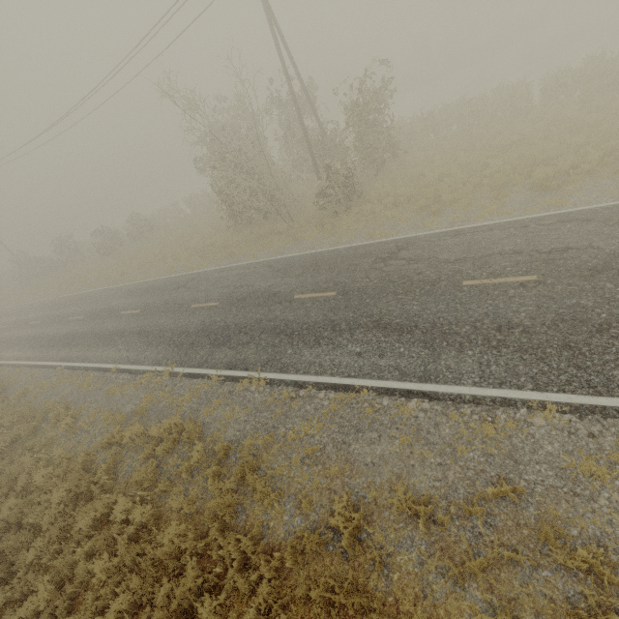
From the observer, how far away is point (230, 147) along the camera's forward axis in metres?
23.3

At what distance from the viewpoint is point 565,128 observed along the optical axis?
588 inches

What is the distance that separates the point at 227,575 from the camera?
5633 mm

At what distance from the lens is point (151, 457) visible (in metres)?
8.78

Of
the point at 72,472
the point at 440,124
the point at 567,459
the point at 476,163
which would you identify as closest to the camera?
the point at 567,459

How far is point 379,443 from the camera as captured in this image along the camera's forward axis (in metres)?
6.65

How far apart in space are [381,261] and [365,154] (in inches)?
391

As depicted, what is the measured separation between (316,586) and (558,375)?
19.2 feet

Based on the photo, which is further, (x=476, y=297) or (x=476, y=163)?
(x=476, y=163)

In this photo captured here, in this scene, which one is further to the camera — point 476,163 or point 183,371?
point 476,163

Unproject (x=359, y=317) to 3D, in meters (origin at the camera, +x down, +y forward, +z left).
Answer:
(0.26, 9.62, -1.55)

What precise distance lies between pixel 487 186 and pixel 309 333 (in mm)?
10893

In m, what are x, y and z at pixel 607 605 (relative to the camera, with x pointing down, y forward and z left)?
(3.78, 3.95, -3.81)

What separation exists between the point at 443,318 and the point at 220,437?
6841 millimetres

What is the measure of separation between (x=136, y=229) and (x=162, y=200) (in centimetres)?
2642

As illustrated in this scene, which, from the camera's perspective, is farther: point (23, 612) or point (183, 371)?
point (183, 371)

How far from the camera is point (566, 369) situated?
617cm

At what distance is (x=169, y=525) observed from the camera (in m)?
6.55

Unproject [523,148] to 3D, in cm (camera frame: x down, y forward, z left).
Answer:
(-775, 1489, -1031)

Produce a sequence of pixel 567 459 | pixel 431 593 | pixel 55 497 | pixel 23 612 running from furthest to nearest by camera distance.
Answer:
pixel 55 497 > pixel 23 612 > pixel 567 459 > pixel 431 593

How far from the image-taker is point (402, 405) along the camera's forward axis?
23.2 feet

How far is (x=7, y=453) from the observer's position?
1191 cm

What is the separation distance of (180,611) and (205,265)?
16298 mm
